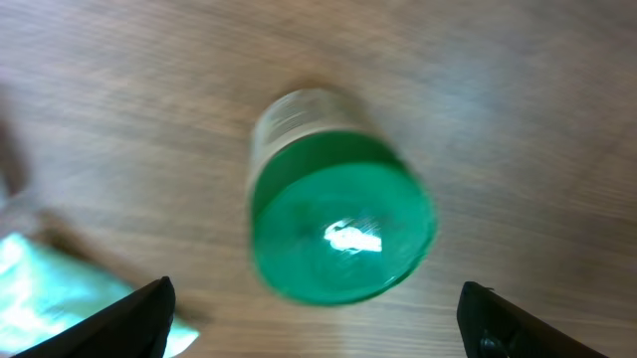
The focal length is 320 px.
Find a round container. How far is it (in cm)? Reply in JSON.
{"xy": [343, 218], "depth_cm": 10.6}
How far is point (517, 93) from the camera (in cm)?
18.7
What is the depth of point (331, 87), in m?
0.169
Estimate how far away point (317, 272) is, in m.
0.117
